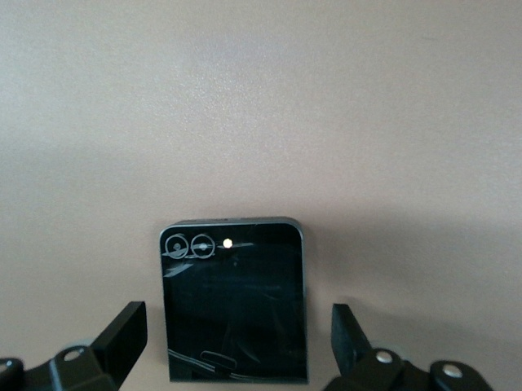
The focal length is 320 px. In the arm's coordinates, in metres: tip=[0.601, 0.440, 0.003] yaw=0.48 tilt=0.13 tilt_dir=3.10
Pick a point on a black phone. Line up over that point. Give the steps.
Black phone: at (232, 270)
Spot straight below the gripper: (242, 311)
Error right in the image ~ -0.003 m
Error up in the image ~ 0.024 m
Image right, in the arm's axes = (cos(yaw), sin(yaw)) = (cos(0.48), sin(0.48)) = (0.887, 0.462)
Image up, in the arm's axes = (-sin(yaw), cos(yaw)) = (-0.462, 0.887)
Move = error right * image right + error up * image up = -0.003 * (0.887, 0.462) + 0.024 * (-0.462, 0.887) = (-0.014, 0.020) m
New position = tip + move = (0.601, 0.440) + (-0.014, 0.020) = (0.587, 0.460) m
Distance to move = sqrt((-0.014)**2 + 0.020**2) = 0.024 m
Lined up before the move (within 0.02 m)? 0.024 >= 0.02, so no
